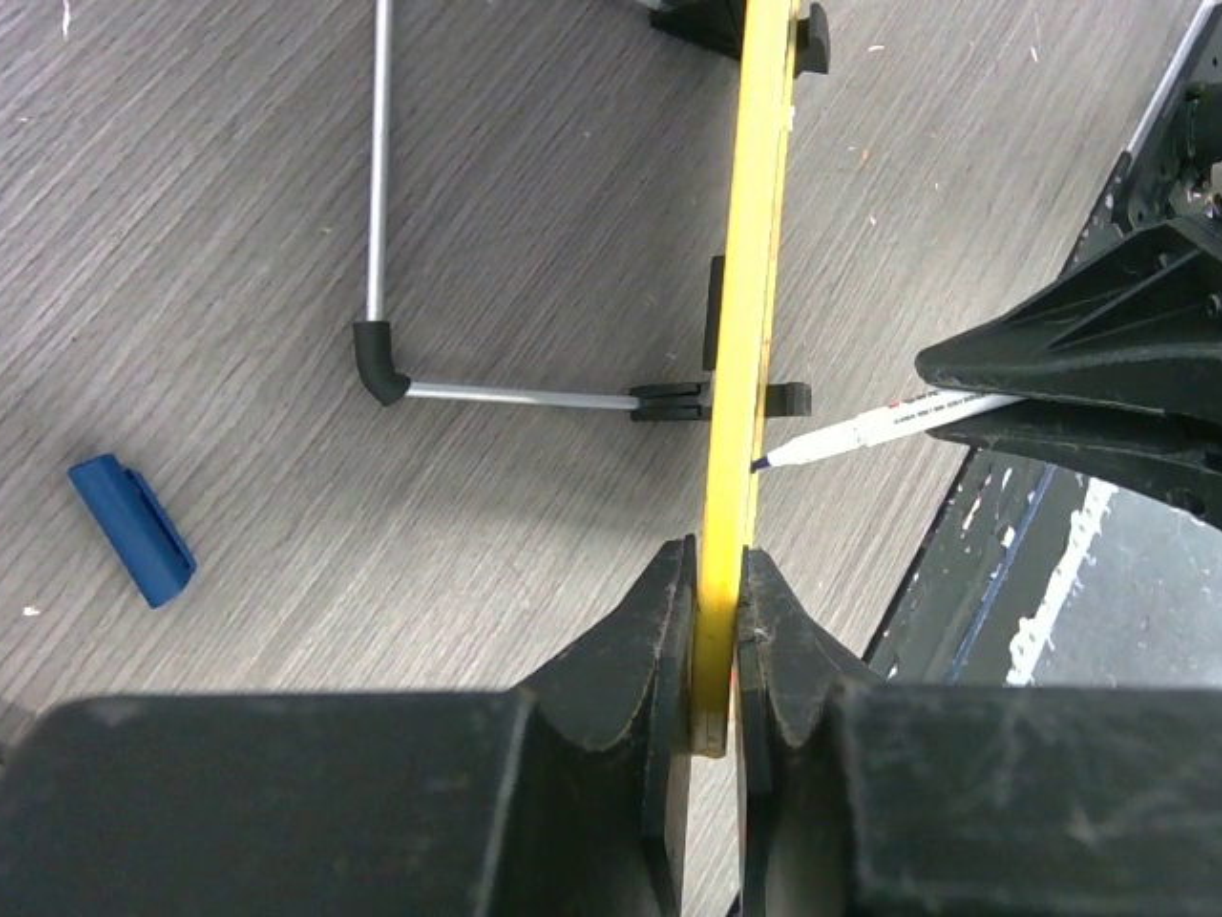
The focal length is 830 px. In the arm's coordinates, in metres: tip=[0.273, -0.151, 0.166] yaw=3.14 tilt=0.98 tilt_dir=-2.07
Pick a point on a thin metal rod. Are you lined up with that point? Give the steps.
Thin metal rod: at (422, 390)
Where the gripper would land if lowered straight down: (449, 496)
Error right in the image ~ -0.009 m
Error up in the image ~ 0.035 m
Image right, in the arm's axes = (cos(yaw), sin(yaw)) = (cos(3.14), sin(3.14)) = (-1.000, 0.002)
Image up, in the arm's axes = (-sin(yaw), cos(yaw)) = (-0.002, -1.000)
Move = error right * image right + error up * image up = -0.009 * (-1.000, 0.002) + 0.035 * (-0.002, -1.000) = (0.009, -0.035) m
Target = tip + move = (0.273, -0.151) + (0.009, -0.035) = (0.282, -0.186) m
Distance to move = sqrt(0.009**2 + (-0.035)**2) = 0.036 m
Lined up (within 0.02 m)? 0.036 >= 0.02, so no
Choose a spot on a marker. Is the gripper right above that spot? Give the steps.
Marker: at (940, 405)
Where the gripper would land if lowered straight down: (449, 496)
Error right in the image ~ 0.106 m
Error up in the image ~ 0.029 m
Image right, in the arm's axes = (cos(yaw), sin(yaw)) = (cos(3.14), sin(3.14)) = (-1.000, 0.002)
Image up, in the arm's axes = (-sin(yaw), cos(yaw)) = (-0.002, -1.000)
Move = error right * image right + error up * image up = 0.106 * (-1.000, 0.002) + 0.029 * (-0.002, -1.000) = (-0.106, -0.029) m
Target = tip + move = (0.273, -0.151) + (-0.106, -0.029) = (0.167, -0.180) m
Distance to move = sqrt((-0.106)**2 + (-0.029)**2) = 0.110 m
Lined up (within 0.02 m)? 0.110 >= 0.02, so no
